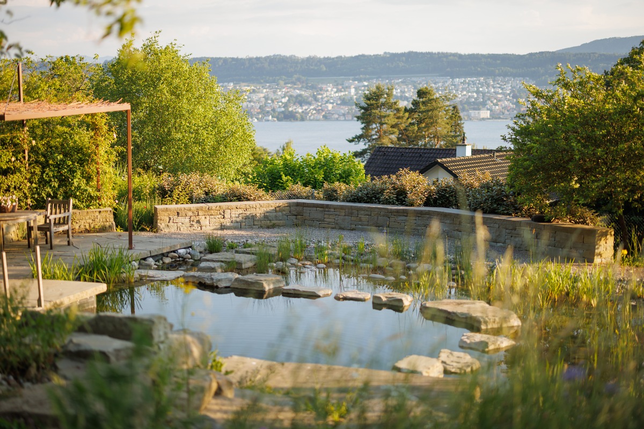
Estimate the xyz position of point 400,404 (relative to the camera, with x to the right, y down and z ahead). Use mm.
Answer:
(360, 870, 2742)

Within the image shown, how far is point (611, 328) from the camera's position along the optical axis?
5.29m

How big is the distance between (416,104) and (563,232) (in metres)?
44.3

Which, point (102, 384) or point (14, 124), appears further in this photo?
point (14, 124)

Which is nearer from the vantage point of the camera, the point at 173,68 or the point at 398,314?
the point at 398,314

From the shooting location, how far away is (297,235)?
34.1 feet

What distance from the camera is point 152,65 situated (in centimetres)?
2616

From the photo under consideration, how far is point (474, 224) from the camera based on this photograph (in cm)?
1030

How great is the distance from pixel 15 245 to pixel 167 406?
8.20 meters

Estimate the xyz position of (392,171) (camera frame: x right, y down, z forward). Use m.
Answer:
(3.08, -1.86, 26.12)

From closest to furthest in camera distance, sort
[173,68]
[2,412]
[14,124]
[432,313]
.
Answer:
1. [2,412]
2. [432,313]
3. [14,124]
4. [173,68]

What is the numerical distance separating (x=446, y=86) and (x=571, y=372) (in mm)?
59926

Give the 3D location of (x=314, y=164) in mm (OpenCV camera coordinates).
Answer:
(-215, -1486, 17750)

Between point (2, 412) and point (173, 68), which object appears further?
point (173, 68)

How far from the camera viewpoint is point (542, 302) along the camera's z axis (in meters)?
6.59

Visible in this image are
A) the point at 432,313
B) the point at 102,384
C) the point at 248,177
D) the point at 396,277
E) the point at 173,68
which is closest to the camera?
the point at 102,384

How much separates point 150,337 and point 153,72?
24964 millimetres

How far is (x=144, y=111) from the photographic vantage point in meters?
26.8

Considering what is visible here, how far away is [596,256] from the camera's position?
345 inches

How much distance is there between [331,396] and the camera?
359cm

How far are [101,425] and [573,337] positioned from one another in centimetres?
456

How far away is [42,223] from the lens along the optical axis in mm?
9500

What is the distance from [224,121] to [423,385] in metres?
26.4
